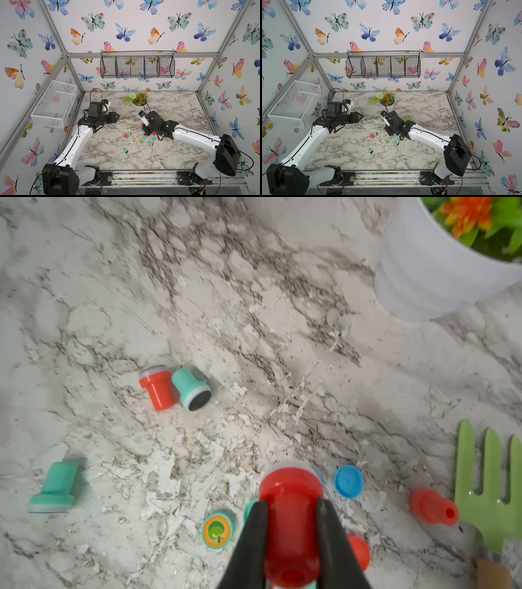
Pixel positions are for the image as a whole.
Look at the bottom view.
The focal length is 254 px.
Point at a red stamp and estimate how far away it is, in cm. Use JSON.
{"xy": [292, 524], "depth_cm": 7.9}
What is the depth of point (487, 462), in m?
0.247
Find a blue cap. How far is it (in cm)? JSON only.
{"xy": [348, 481], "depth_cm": 23.3}
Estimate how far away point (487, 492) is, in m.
0.239
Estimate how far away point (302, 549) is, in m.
0.073
